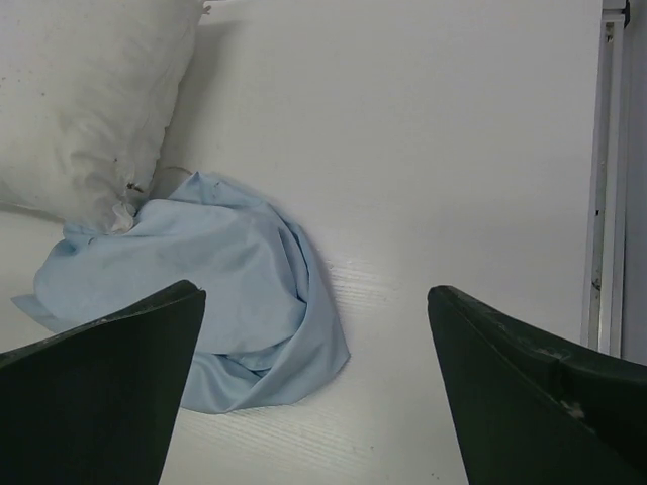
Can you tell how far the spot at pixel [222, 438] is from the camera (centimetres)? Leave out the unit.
44.7
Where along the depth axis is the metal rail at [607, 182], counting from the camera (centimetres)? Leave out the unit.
42.9
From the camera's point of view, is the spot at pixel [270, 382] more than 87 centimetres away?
no
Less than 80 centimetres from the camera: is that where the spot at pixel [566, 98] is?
yes
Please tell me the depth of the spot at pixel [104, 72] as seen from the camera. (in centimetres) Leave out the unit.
43.4
